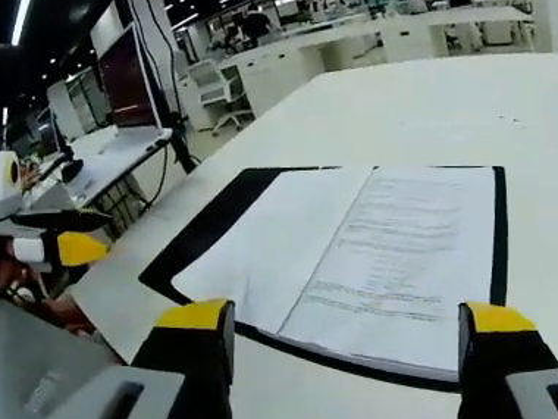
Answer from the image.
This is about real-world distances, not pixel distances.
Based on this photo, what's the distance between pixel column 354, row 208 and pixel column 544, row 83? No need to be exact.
62 centimetres.
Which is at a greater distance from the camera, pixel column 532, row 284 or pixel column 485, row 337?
Pixel column 532, row 284.
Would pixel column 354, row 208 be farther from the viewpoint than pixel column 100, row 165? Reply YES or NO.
NO.
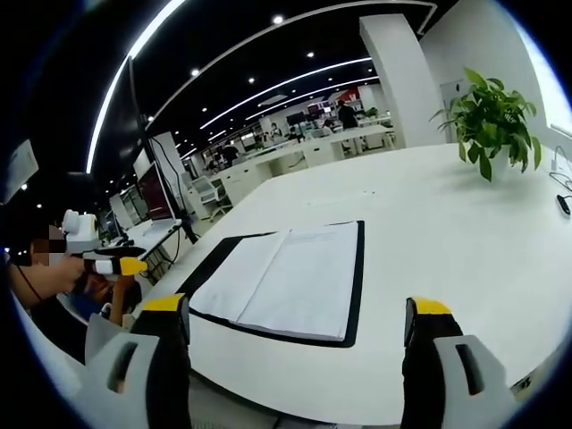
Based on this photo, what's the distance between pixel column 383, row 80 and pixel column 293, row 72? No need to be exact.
305 centimetres.
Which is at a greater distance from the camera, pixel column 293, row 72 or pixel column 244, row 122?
Pixel column 244, row 122.
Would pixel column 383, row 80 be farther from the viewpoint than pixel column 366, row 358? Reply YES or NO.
YES.
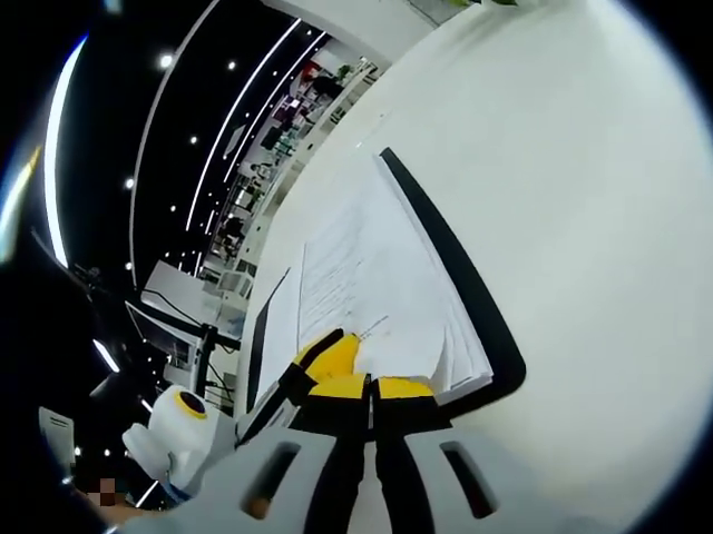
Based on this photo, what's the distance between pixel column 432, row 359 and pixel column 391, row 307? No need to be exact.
5 centimetres.
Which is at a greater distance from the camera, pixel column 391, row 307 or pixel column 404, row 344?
Pixel column 391, row 307.
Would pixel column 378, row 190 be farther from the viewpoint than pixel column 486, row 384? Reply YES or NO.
YES.
